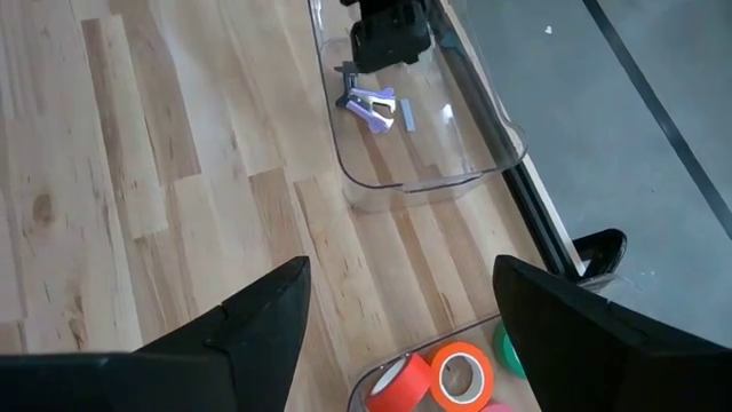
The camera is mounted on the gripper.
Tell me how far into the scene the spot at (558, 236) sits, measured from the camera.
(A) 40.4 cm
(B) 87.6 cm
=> (A) 40.4 cm
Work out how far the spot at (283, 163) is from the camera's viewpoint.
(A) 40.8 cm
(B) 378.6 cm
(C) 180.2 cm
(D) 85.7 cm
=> (A) 40.8 cm
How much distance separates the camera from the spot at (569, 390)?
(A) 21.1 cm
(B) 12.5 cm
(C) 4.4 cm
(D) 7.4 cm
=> (D) 7.4 cm
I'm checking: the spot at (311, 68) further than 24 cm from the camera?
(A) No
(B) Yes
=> (B) Yes
